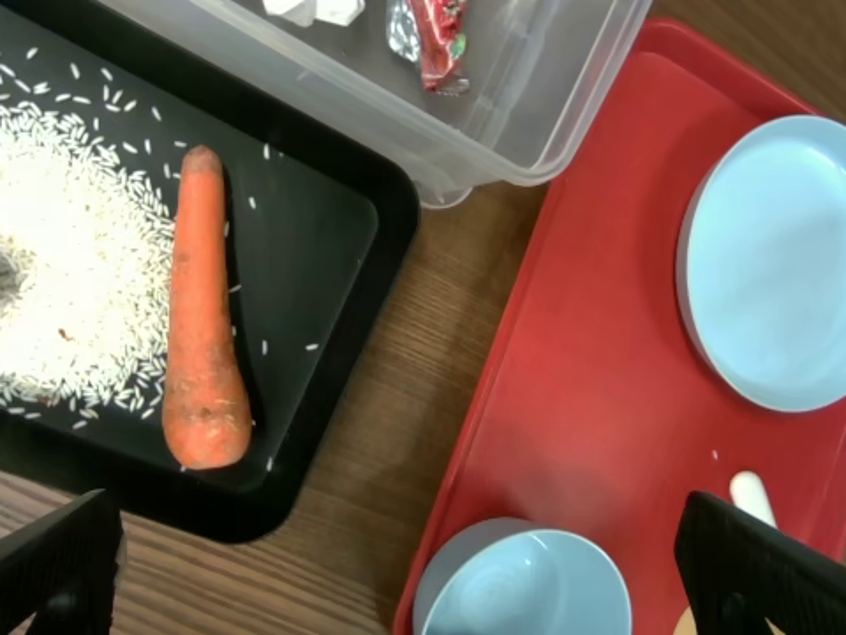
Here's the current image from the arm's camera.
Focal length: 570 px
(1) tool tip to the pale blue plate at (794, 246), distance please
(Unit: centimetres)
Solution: I'd put it at 39.1 cm.
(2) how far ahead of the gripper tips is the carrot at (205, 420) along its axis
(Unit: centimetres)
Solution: Looks like 13.0 cm.
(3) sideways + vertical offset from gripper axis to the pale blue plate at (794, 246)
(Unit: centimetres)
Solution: The gripper should go 25.8 cm right and 5.0 cm down.
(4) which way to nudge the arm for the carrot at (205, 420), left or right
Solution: Left for the carrot at (205, 420).
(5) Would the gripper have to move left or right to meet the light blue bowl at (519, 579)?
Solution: Right, no doubt.
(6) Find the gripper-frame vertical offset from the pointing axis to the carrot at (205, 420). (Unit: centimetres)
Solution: In the gripper's frame, the vertical correction needed to align with the carrot at (205, 420) is 7.5 cm down.
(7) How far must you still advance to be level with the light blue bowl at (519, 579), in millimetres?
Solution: About 160 mm.
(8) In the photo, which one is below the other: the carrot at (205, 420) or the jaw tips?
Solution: The jaw tips appear below the carrot at (205, 420) in the photo.
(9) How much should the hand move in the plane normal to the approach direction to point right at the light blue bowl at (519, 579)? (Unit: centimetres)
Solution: Move 6.6 cm right and 20.9 cm down.
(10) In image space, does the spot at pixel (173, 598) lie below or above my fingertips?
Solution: In the image, the spot at pixel (173, 598) is below the fingertips.
